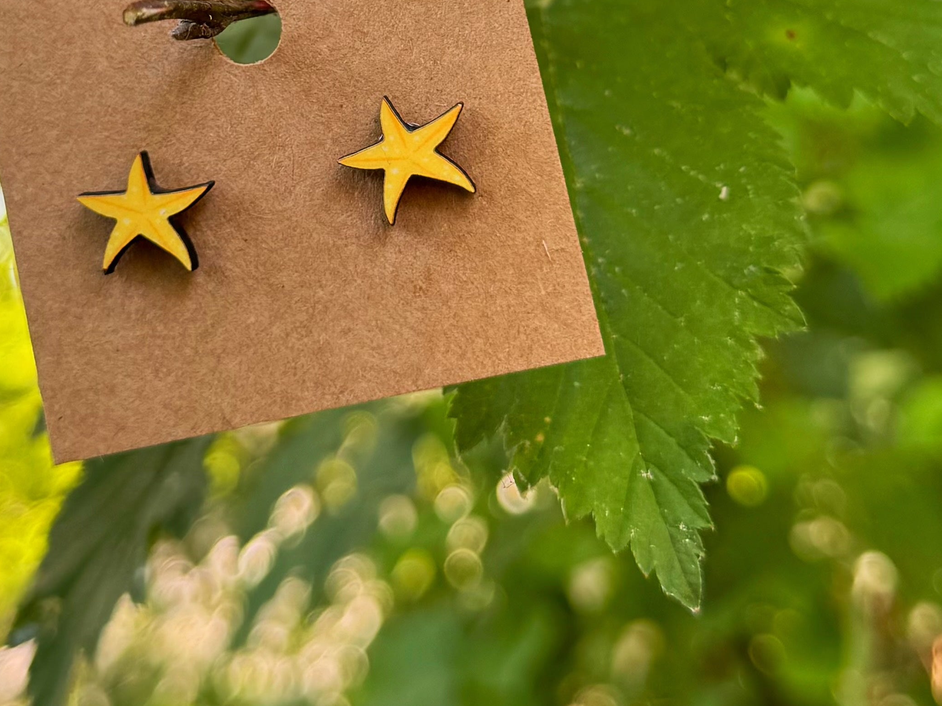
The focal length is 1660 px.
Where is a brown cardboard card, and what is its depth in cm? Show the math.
Pixel: (281, 180)
Edges: (18, 249), (544, 111)
Size in pixels = √((544 - 18)² + (249 - 111)²) = 544 px
Real size ≈ 5.1 cm
Depth = focal length · real size / size in pixels = 1660 · 5.1 / 544 = 15.6 cm
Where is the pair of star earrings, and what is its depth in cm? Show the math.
Pixel: (375, 159)
Edges: (87, 209), (446, 138)
Size in pixels = √((446 - 87)² + (209 - 138)²) = 366 px
Real size ≈ 3.4 cm
Depth = focal length · real size / size in pixels = 1660 · 3.4 / 366 = 15.4 cm
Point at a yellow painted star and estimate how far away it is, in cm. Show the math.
Pixel: (145, 213)
Edges: (82, 192), (193, 242)
Size in pixels = √((193 - 82)² + (242 - 192)²) = 122 px
Real size ≈ 1.1 cm
Depth = focal length · real size / size in pixels = 1660 · 1.1 / 122 = 15.0 cm
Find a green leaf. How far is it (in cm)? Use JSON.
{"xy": [707, 169], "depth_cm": 17.0}
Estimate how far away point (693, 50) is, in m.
0.178
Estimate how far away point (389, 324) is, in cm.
15.5
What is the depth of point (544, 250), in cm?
15.4
